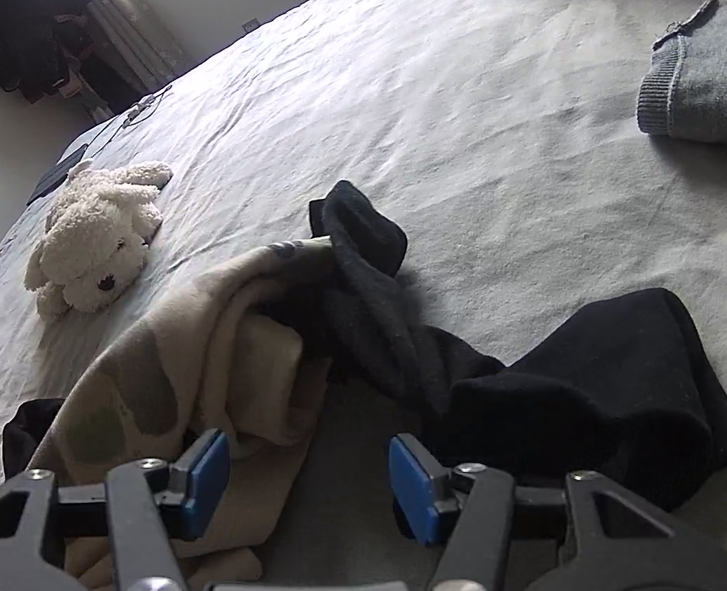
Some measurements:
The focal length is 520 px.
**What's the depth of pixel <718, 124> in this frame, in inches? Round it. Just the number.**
9

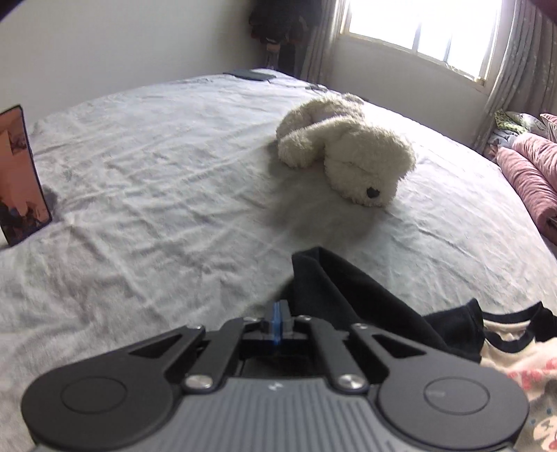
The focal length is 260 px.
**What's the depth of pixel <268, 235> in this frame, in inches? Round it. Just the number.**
10

